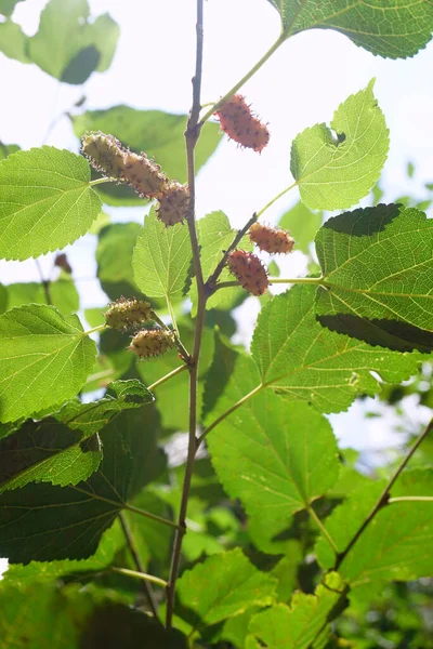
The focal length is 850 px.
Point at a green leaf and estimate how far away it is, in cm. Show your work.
Position in the image: (320, 356)
Edge pixels: (256, 330), (398, 382)
Size in pixels = sqrt((398 - 256)^2 + (382 - 330)^2) = 151 px
Real size: about 6.4 cm
Depth = focal length * real size / size in pixels = 850 * 6.4 / 151 = 36.0 cm
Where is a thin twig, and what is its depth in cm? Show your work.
Position in the image: (139, 566)
Edge pixels: (120, 513), (157, 617)
Size in pixels = sqrt((157 - 120)^2 + (617 - 513)^2) = 110 px
Real size: about 5.2 cm
Depth = focal length * real size / size in pixels = 850 * 5.2 / 110 = 40.2 cm
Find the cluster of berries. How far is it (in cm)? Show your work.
Position in the image: (138, 175)
Edge pixels: (84, 135), (186, 211)
Size in pixels = sqrt((186 - 84)^2 + (211 - 135)^2) = 127 px
Real size: about 4.9 cm
Depth = focal length * real size / size in pixels = 850 * 4.9 / 127 = 32.8 cm
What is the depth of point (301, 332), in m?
0.357
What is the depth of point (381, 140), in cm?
31.8
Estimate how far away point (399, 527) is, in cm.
40.8
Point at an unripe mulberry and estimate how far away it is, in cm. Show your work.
Position in the image: (243, 123)
Edge pixels: (224, 102), (263, 147)
Size in pixels = sqrt((263 - 224)^2 + (147 - 102)^2) = 60 px
Real size: about 2.4 cm
Depth = focal length * real size / size in pixels = 850 * 2.4 / 60 = 34.0 cm
